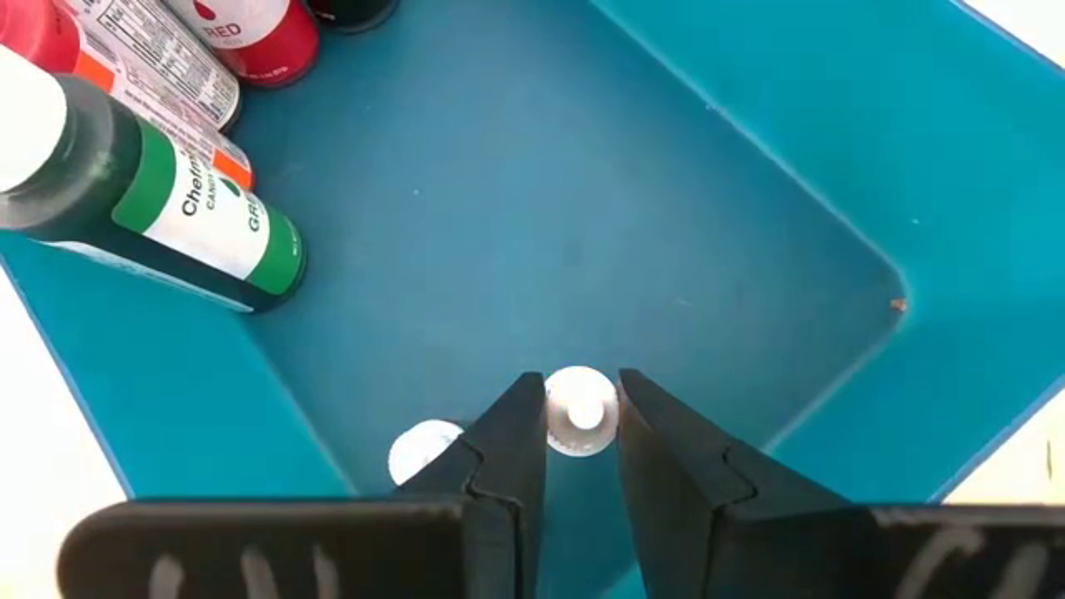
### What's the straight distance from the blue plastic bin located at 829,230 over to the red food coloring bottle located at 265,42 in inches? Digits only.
7.5

